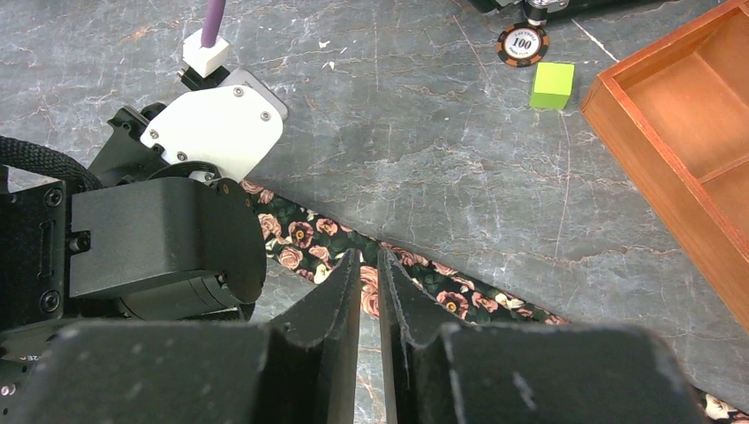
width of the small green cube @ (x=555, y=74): 26 millimetres
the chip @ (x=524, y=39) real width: 40 millimetres
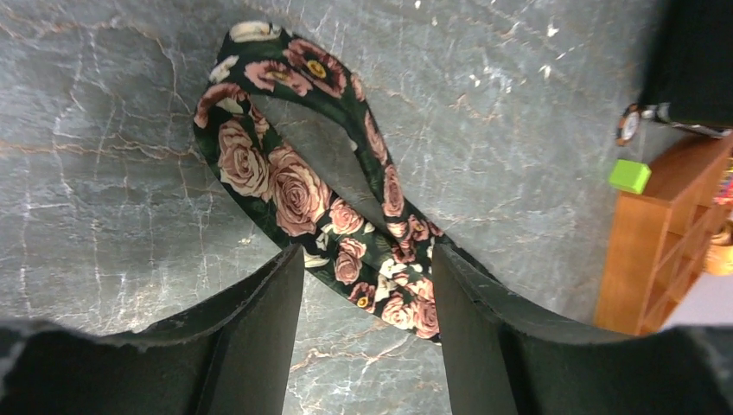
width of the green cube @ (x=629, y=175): 32 millimetres
